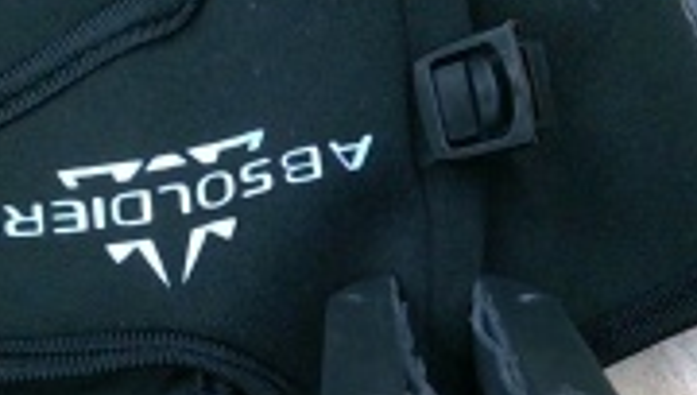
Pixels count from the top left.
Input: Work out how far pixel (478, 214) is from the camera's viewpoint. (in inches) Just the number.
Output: 4
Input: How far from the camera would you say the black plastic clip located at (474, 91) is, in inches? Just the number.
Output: 4
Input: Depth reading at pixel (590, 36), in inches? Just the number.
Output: 4
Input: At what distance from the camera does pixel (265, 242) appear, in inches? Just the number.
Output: 4
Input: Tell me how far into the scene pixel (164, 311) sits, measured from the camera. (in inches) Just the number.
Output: 4
